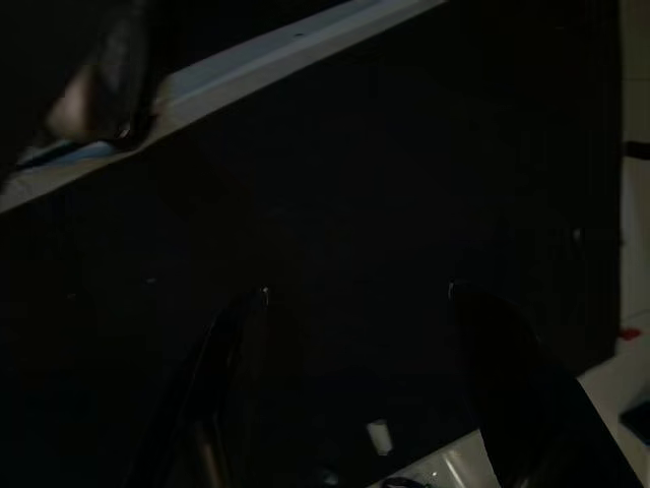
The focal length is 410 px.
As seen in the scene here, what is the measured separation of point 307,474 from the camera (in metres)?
0.684

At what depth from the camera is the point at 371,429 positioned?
0.688 m

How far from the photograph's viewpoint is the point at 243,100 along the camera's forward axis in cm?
49.6

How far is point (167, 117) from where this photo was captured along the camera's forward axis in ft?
1.596
